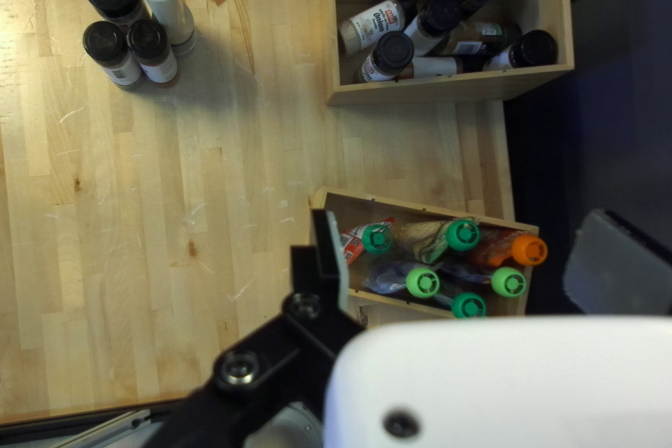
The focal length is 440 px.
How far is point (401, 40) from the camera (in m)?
0.50
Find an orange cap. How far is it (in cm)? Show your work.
Location: (529, 250)
Edge pixels: (529, 234), (529, 266)
Apparent span = 266 - 234 = 32 px
True span ≈ 3.2 cm
Distance from the camera = focal length * true span / apparent span = 440 * 3.2 / 32 = 44.0 cm
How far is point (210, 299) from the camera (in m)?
0.59
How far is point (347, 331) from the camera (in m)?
0.10
